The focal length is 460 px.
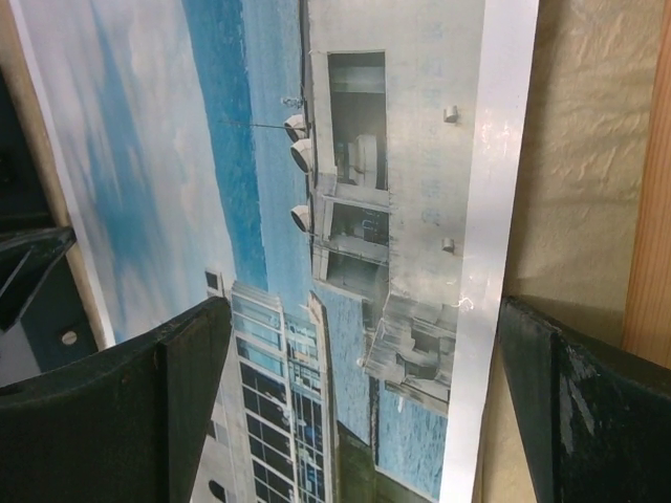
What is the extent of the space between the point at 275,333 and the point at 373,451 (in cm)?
7.0

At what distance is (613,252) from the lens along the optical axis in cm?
11.8

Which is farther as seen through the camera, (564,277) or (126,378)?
(564,277)

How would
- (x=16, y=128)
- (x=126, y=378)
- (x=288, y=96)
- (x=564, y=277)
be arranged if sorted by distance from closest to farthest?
(x=126, y=378) → (x=564, y=277) → (x=288, y=96) → (x=16, y=128)

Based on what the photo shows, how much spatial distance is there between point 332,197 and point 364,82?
0.04 meters

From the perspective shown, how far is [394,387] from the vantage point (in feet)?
0.59

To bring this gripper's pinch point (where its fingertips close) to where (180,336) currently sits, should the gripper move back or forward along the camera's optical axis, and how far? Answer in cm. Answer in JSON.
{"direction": "back", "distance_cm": 3.7}

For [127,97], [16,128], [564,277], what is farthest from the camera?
[16,128]

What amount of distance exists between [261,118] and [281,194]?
0.03 metres

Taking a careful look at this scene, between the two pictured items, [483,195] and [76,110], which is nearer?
[483,195]

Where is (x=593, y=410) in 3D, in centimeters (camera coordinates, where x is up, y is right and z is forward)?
(-3.0, 4.9, 8.2)

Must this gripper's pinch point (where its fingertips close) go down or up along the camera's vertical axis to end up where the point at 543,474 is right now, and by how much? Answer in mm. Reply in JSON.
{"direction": "down", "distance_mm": 37}

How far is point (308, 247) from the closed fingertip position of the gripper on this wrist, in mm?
45

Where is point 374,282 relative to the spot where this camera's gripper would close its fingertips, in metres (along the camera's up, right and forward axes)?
(0.006, 0.006, 0.020)

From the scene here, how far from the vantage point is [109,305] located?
33.1cm

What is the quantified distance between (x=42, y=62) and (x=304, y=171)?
7.93 inches

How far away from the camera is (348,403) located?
0.20m

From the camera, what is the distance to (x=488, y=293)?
0.14 metres

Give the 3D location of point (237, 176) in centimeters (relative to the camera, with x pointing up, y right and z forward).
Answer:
(3.2, -4.1, 19.8)

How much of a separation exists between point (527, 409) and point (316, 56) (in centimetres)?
12.7

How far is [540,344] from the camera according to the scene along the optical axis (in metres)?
0.11

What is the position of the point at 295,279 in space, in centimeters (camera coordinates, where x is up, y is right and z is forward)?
(-1.2, -1.7, 19.6)

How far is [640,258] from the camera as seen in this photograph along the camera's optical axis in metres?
0.11

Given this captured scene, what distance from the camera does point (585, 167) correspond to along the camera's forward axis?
4.57 inches

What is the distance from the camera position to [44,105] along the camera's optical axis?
0.29 m
